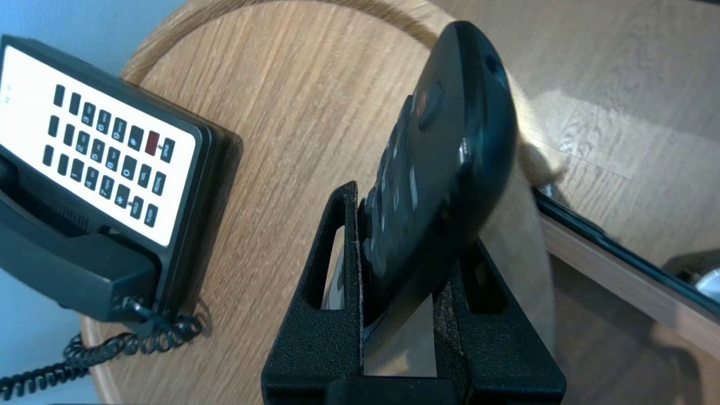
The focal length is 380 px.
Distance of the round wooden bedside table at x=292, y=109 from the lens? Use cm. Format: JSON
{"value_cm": 23.8}

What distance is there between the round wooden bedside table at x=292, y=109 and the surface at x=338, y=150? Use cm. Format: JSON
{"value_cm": 4.1}

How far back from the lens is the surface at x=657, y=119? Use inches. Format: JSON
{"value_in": 25.0}

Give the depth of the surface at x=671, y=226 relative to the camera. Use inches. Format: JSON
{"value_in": 25.0}

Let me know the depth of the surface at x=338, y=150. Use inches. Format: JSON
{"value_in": 9.0}

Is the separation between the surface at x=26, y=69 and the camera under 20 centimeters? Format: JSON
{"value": false}

